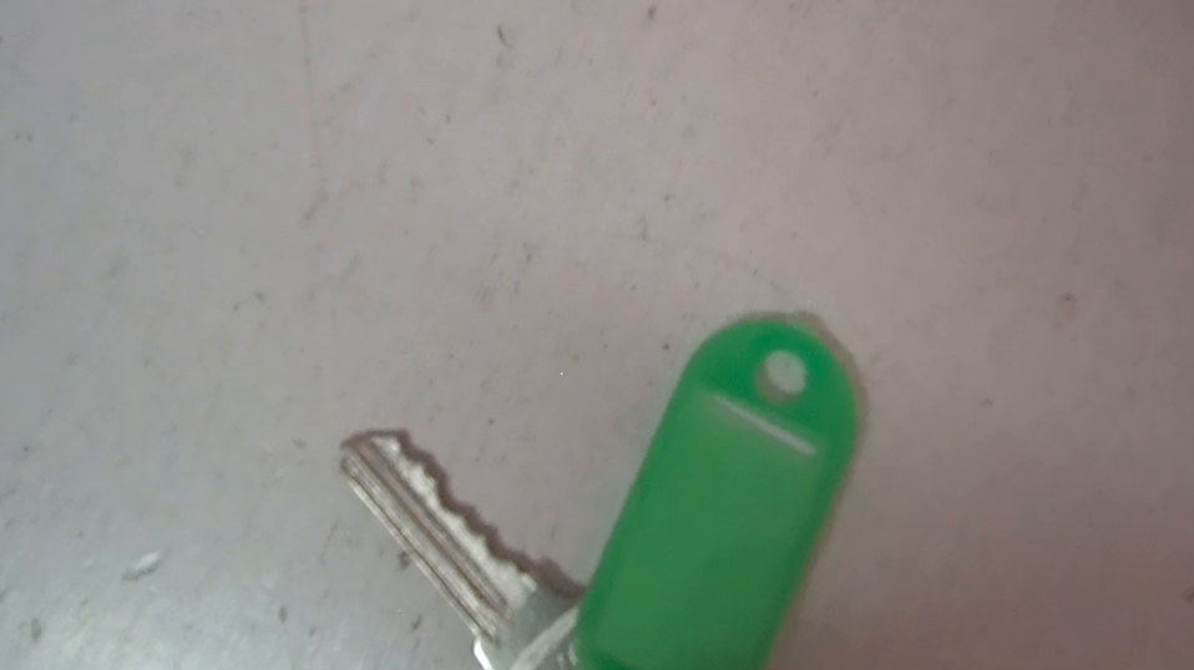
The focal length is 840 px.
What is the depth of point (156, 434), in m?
0.113
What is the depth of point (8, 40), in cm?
12.0
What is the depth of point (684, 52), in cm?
11.1
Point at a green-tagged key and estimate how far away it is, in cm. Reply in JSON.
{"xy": [748, 457], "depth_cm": 9.9}
